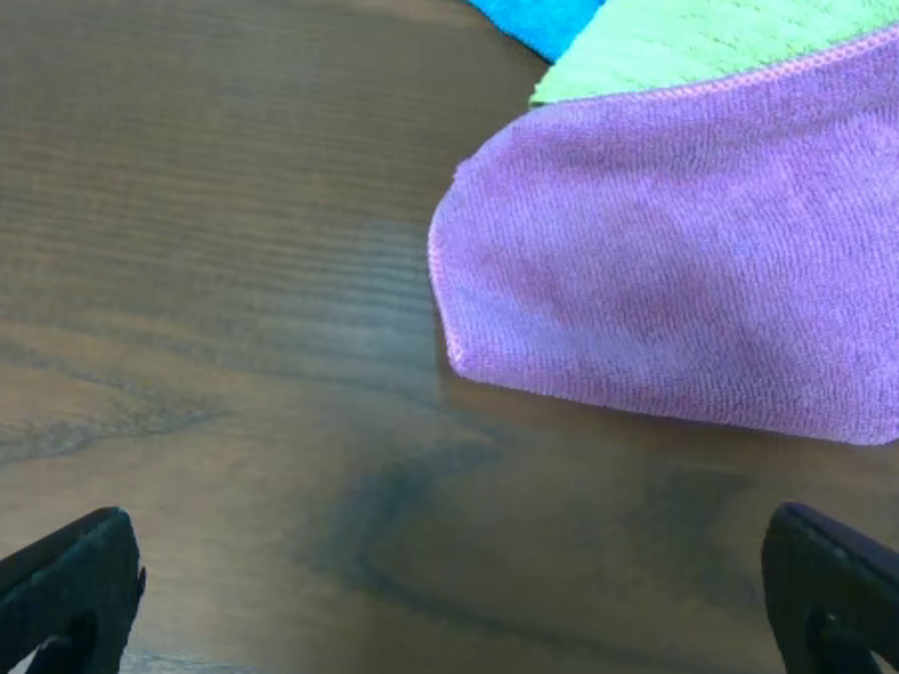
> how far ahead of the gripper tips is the cloth at (762, 250) along its axis
I need it in millimeters. Format: JSON
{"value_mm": 115}
> need to line the fingers up with the cloth at (762, 250), which way, left or right? Format: JSON
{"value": "right"}
